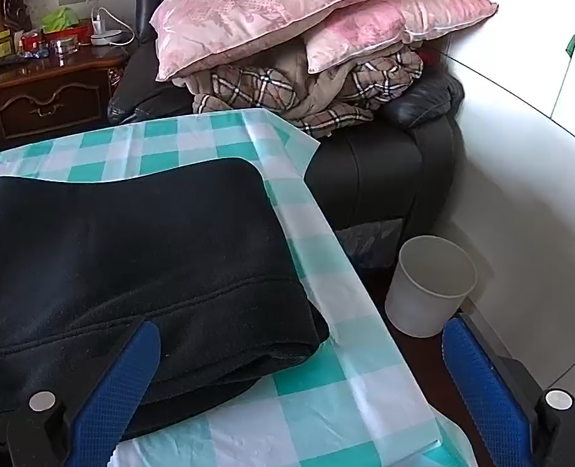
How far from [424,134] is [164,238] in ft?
2.524

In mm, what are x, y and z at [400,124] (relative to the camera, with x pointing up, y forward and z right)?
(267, 899, 278)

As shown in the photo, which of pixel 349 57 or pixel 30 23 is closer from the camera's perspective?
pixel 349 57

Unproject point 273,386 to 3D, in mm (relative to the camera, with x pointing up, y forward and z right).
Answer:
(-115, 277, -12)

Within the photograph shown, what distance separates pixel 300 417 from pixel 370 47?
2.503 ft

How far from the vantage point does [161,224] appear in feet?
1.068

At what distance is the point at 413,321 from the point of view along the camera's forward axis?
0.978m

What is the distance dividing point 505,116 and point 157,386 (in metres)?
0.906

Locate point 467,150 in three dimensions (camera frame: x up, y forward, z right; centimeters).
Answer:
(21.9, 94.1, 47.9)

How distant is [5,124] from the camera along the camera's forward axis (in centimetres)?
94.6

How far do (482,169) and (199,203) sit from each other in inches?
32.18

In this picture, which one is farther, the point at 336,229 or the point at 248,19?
the point at 336,229

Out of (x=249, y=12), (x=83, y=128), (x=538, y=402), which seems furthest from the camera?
(x=83, y=128)

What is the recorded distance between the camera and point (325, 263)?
14.63 inches

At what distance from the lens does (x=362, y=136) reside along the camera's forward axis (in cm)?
87.1

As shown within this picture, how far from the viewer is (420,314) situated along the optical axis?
95.2cm

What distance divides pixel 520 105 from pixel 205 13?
723 mm

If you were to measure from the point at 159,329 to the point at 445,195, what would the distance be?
0.900m

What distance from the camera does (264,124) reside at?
0.598 m

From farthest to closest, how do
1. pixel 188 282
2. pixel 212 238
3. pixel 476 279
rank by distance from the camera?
pixel 476 279 > pixel 212 238 > pixel 188 282

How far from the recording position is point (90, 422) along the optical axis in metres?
0.070

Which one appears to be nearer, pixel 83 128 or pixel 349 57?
pixel 349 57

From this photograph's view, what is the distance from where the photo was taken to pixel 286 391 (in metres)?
0.273
